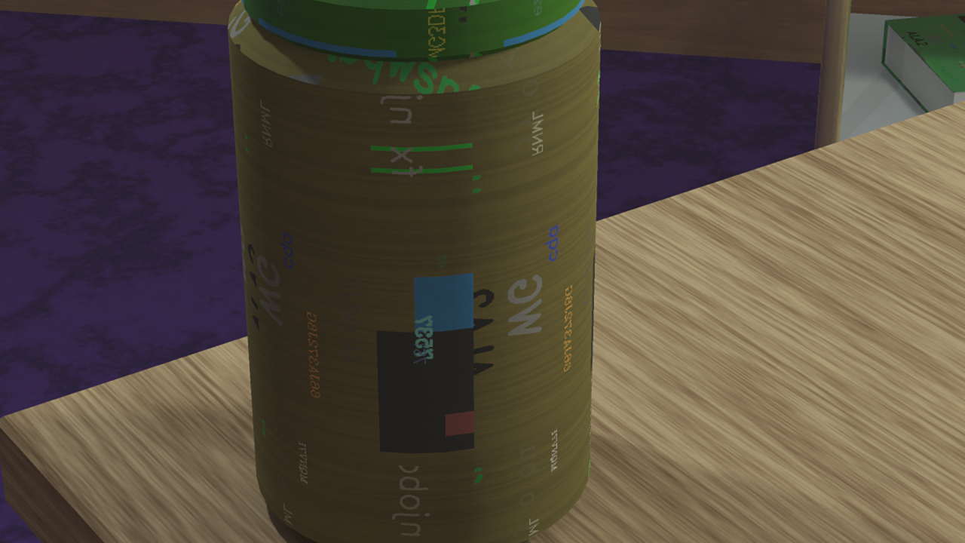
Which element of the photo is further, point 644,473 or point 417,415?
point 644,473

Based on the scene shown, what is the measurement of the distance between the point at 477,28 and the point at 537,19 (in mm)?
16

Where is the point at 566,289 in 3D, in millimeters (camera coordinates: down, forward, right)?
(4, 513, 20)

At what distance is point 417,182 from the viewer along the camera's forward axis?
479 mm

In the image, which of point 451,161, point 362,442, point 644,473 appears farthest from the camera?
point 644,473

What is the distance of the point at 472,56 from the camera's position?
0.473m

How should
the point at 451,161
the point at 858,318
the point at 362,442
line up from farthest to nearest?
the point at 858,318 → the point at 362,442 → the point at 451,161

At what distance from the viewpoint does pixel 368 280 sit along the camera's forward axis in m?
0.492

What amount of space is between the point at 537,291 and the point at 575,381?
35 millimetres

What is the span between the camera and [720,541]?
54.6 centimetres

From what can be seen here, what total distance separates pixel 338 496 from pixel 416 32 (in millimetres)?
122

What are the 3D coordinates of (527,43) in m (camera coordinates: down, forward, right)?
(-0.050, 0.480, 0.010)

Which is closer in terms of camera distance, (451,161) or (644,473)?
(451,161)

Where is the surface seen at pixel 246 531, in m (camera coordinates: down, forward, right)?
(0.065, 0.550, -0.059)

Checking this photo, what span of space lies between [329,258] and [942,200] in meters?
0.283

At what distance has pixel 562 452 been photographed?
1.755 ft

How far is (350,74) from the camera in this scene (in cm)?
47.2

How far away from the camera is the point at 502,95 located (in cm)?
47.5

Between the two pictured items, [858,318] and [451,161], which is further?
[858,318]

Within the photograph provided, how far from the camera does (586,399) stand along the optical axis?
54.3cm

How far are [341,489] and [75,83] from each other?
2.549m

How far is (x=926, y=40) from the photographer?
5.348ft

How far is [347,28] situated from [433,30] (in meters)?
0.018
